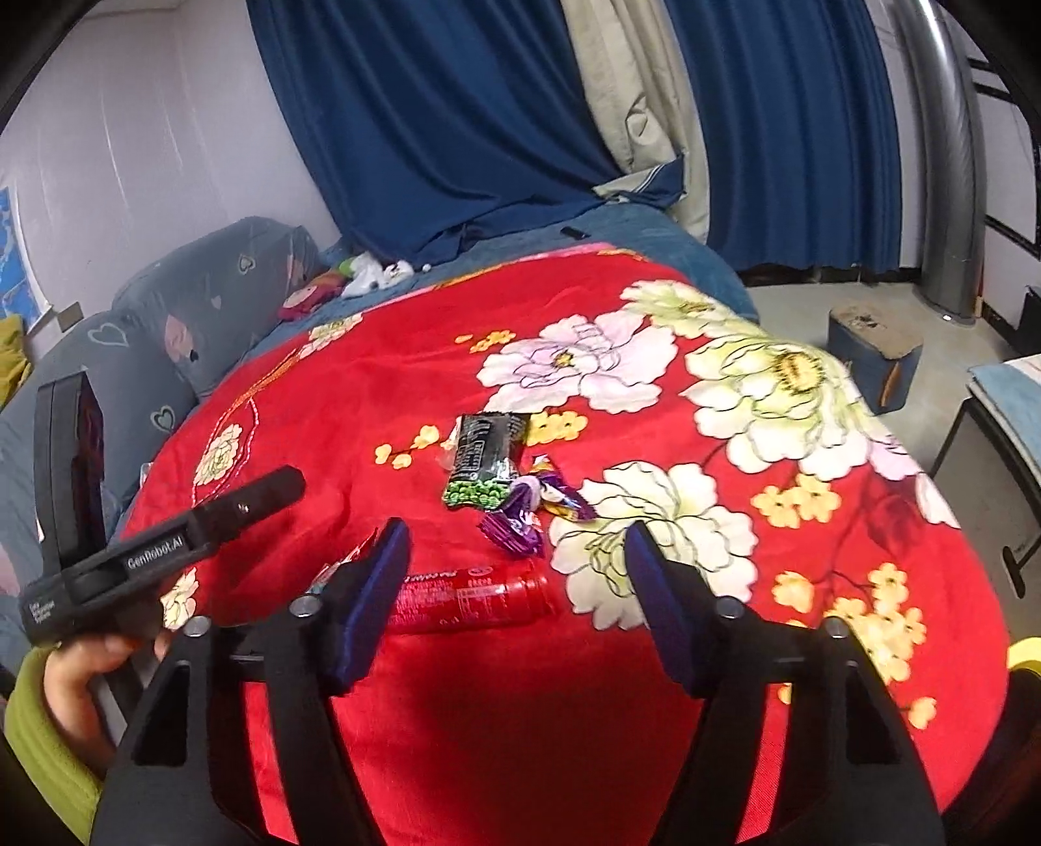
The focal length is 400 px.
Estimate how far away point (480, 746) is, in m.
0.130
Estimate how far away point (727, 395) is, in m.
0.244
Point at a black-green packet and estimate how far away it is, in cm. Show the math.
Pixel: (489, 444)
Endpoints: (475, 507), (498, 412)
Size in pixels = sqrt((498 - 475)^2 + (507 - 412)^2) = 98 px
Real size: about 6.4 cm
Depth = focal length * real size / size in pixels = 400 * 6.4 / 98 = 26.1 cm
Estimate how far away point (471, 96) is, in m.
1.109
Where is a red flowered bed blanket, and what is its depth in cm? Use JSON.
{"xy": [551, 729], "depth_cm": 13.1}
